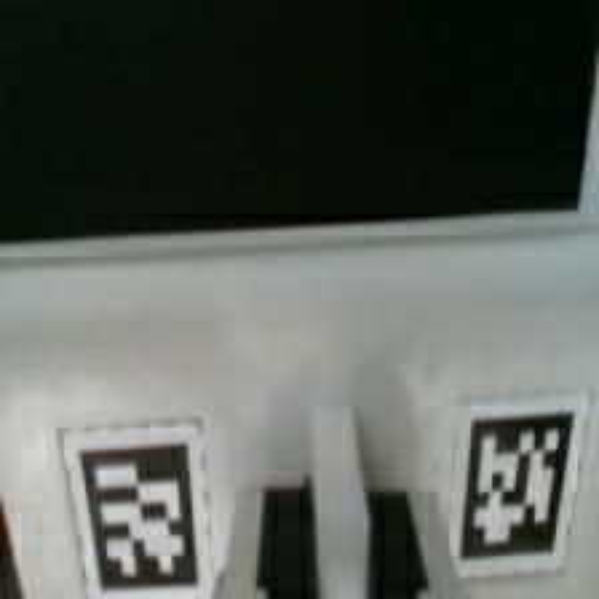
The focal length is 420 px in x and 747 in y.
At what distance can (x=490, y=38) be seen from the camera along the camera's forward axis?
84 millimetres

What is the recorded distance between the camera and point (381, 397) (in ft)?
0.35

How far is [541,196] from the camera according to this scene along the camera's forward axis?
0.305ft

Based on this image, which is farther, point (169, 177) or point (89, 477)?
point (89, 477)

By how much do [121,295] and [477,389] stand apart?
88 mm

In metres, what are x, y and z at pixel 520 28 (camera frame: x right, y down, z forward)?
(0.043, -0.030, 0.084)

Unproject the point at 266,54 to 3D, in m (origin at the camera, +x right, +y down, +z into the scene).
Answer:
(-0.007, -0.027, 0.083)

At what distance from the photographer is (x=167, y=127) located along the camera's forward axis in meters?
0.09

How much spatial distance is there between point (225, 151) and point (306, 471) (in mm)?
51

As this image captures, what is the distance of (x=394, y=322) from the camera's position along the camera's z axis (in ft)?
0.34

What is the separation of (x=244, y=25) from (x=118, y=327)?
0.168ft

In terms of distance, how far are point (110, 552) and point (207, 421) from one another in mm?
35

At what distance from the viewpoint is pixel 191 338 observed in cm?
10.3

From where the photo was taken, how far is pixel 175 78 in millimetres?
83

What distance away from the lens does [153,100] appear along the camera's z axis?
84 mm

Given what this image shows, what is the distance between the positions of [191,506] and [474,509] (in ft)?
0.25

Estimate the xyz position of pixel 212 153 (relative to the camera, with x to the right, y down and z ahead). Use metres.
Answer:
(-0.019, -0.016, 0.087)

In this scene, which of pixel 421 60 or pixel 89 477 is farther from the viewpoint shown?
pixel 89 477

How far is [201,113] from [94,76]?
0.02 metres

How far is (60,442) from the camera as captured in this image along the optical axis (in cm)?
10.7
